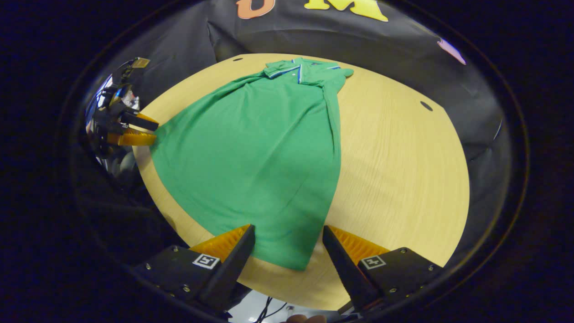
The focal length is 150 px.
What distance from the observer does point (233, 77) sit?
1.177 ft

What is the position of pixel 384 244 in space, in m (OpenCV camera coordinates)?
(0.112, 0.107, 0.111)

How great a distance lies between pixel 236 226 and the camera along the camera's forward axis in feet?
0.446

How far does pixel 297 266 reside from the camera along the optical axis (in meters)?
0.110

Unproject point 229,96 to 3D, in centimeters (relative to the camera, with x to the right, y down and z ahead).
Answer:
(-13.0, -16.6, 27.9)

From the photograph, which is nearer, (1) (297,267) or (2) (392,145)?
(1) (297,267)

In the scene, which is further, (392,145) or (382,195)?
(392,145)

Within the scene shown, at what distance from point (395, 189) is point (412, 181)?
0.142 ft

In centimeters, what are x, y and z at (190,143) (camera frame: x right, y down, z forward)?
(-16.3, -3.5, 20.5)

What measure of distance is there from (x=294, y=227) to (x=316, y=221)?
0.078ft

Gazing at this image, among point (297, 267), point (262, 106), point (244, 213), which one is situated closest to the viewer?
point (297, 267)

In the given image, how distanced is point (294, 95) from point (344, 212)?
0.830ft

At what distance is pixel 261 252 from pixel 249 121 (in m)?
0.211

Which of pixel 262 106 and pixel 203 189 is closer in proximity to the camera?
pixel 203 189

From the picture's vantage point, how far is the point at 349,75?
1.114 feet

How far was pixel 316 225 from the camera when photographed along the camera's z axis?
13.4 cm

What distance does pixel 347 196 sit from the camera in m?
0.151

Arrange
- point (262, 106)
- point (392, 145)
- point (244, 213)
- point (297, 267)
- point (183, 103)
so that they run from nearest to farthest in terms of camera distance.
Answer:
point (297, 267) < point (244, 213) < point (392, 145) < point (262, 106) < point (183, 103)

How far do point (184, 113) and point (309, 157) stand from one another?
303 mm

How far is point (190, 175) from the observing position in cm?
17.2

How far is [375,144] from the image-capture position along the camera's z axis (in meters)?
0.193

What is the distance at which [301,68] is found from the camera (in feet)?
1.153

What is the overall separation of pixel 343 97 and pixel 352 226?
10.86 inches
